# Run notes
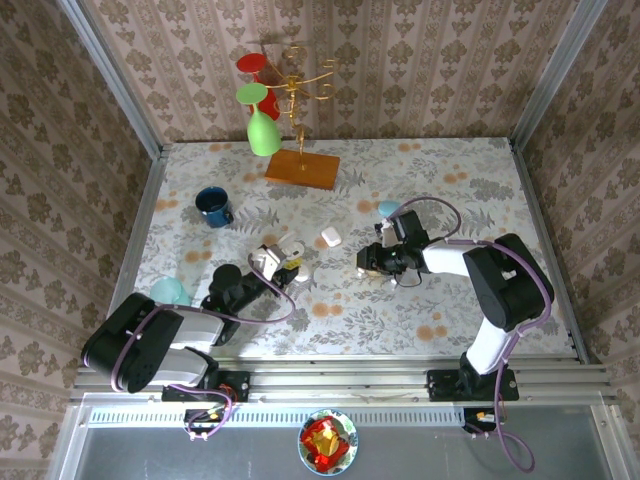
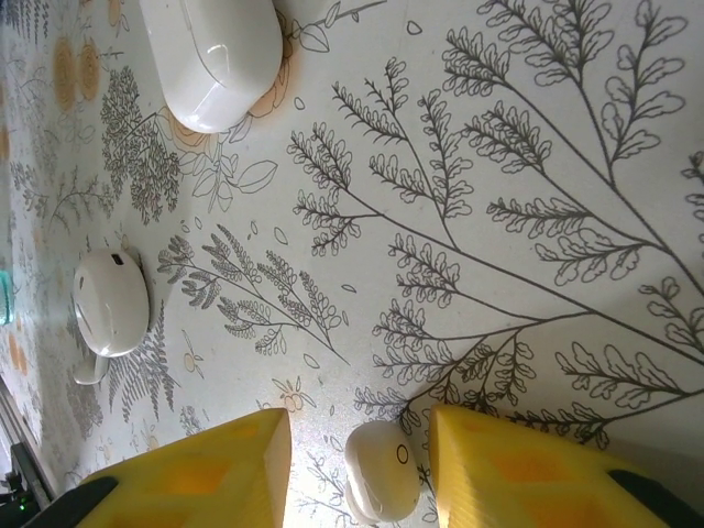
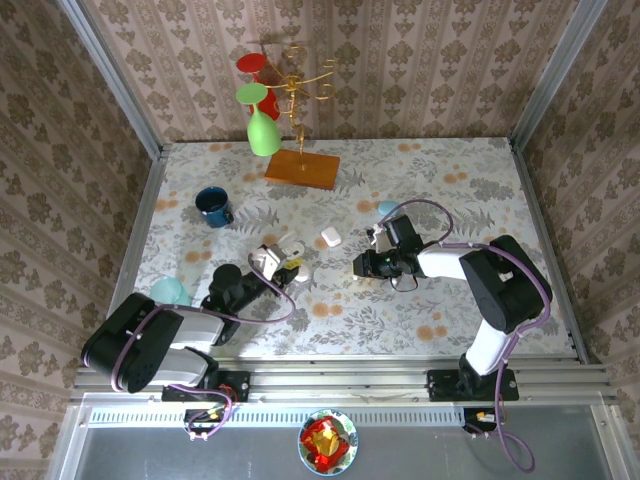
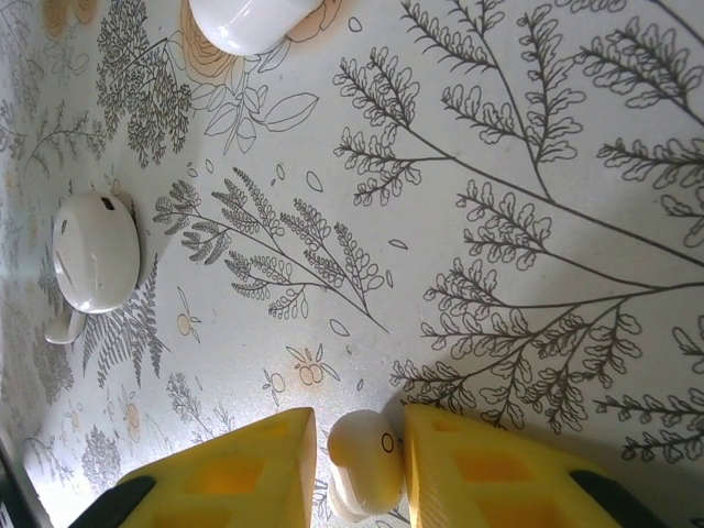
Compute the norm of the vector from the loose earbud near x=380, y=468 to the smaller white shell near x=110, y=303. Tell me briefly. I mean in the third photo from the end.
Close to 0.141 m.
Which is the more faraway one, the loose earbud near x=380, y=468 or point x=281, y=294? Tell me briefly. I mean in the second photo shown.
Farther: point x=281, y=294
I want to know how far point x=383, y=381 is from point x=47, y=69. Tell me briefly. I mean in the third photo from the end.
They're about 0.290 m apart.
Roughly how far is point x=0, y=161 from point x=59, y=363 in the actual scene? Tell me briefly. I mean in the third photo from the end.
It's about 0.203 m.
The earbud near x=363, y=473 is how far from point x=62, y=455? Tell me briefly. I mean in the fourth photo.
Around 0.262 m, point to point.
